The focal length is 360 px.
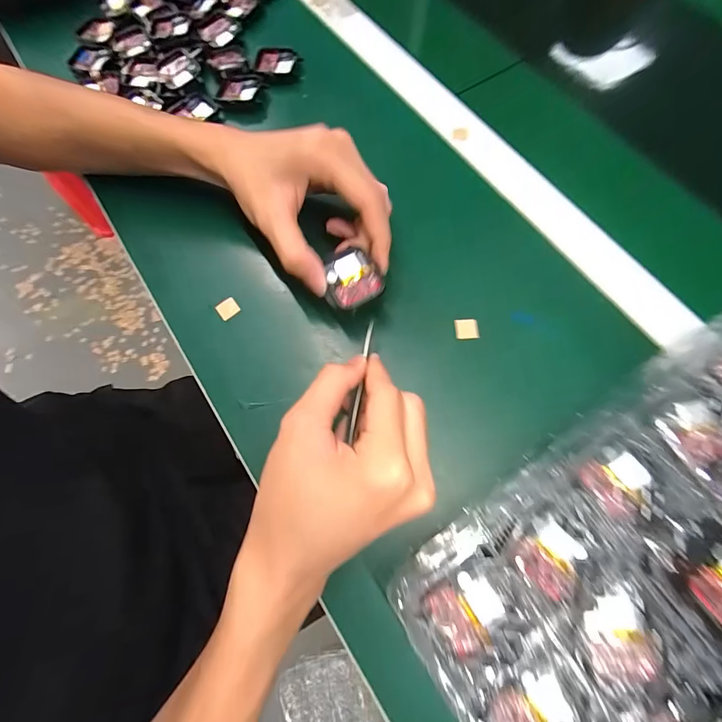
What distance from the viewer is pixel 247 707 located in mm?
199

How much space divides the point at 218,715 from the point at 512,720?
0.151 m

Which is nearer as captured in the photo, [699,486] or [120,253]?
[699,486]

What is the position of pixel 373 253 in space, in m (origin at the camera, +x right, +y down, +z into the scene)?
(0.009, -0.075, 0.250)

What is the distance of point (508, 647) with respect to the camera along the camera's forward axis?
18.0 cm

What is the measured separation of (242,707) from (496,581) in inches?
6.12

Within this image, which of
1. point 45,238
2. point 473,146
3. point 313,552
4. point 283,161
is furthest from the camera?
point 45,238

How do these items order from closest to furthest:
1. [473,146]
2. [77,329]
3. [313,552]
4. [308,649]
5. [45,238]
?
[313,552]
[473,146]
[308,649]
[77,329]
[45,238]

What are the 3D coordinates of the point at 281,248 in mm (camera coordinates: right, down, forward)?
(-54, -77, 243)

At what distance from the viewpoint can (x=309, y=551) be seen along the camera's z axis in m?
0.182

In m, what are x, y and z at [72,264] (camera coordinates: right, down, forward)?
(-0.989, -0.333, 1.229)

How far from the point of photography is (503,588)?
0.626ft

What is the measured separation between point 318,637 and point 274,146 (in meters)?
0.936

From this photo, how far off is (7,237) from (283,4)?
1.417m

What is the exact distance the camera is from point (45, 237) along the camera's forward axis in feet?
4.156

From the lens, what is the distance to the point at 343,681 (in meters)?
0.776

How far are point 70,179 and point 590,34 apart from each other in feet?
4.841

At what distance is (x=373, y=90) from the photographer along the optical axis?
0.377 m

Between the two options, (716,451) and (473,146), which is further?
(473,146)

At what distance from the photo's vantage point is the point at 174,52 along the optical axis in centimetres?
36.8

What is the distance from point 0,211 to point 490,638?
1950mm

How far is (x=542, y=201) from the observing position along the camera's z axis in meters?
0.337

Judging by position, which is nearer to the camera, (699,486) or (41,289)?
(699,486)
